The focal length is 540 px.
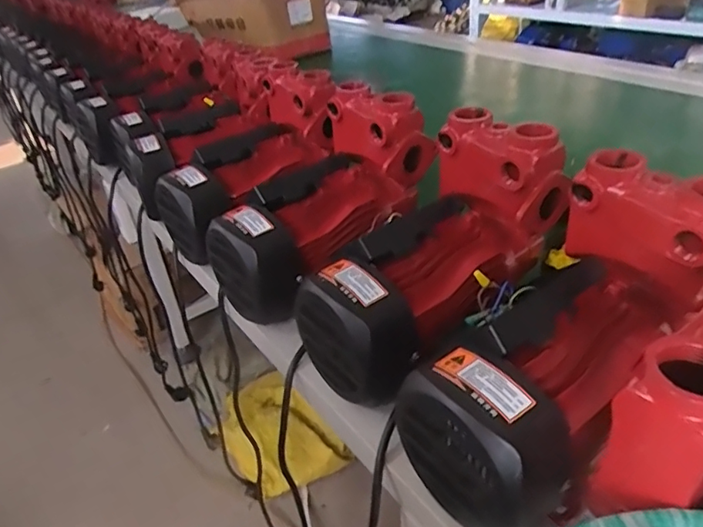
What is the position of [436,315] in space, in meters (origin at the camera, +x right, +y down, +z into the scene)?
(0.073, 0.045, 0.463)

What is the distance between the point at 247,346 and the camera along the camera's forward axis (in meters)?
1.45

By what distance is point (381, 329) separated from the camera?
0.43m

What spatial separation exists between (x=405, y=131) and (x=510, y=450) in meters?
0.35

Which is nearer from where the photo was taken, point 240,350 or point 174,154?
point 174,154

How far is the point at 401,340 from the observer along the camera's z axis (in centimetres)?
44.1

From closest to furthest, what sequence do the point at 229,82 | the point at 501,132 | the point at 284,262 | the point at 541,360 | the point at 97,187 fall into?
the point at 541,360, the point at 501,132, the point at 284,262, the point at 229,82, the point at 97,187

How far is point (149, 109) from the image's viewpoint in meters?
0.86

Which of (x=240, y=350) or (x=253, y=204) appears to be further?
(x=240, y=350)

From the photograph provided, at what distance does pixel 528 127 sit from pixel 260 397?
3.352 feet

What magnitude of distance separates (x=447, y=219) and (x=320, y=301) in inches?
5.87

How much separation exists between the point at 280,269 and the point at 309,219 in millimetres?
64

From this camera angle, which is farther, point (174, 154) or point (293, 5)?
point (293, 5)

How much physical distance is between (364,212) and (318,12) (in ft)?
3.45

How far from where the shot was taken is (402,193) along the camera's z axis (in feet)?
2.05

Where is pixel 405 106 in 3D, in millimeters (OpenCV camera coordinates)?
(55, -161, 556)

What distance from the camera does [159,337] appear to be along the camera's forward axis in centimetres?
166.0

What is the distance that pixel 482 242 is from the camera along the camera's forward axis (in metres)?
0.50

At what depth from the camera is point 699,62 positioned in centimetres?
240.5

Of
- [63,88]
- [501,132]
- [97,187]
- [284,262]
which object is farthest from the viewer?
[97,187]

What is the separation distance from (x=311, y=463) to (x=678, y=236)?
1087 millimetres

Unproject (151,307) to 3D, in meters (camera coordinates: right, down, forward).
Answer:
(-0.593, 0.129, 1.607)

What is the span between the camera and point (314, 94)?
648mm
